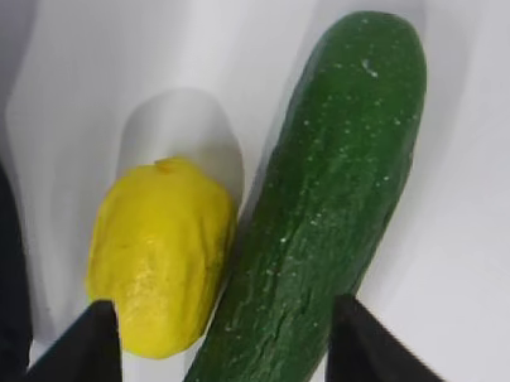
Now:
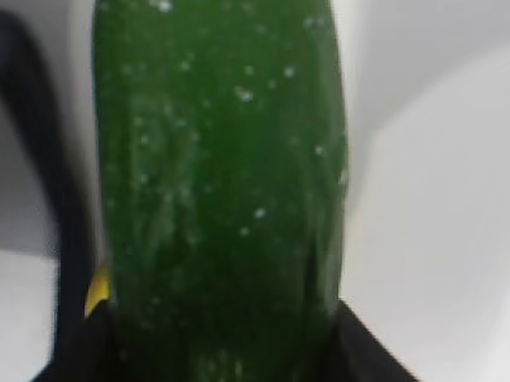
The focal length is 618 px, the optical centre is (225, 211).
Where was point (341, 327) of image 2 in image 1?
on the gripper
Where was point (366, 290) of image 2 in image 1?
hidden
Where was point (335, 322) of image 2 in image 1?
on the gripper
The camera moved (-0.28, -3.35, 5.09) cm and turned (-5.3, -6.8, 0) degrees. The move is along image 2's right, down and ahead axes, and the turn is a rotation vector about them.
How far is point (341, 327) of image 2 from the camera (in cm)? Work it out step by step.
In image 1: it moves with the camera, so can't triangulate
Estimated depth ≈ 10.3 cm
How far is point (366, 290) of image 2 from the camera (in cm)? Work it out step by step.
In image 1: hidden, so can't triangulate
Estimated depth ≈ 19.3 cm
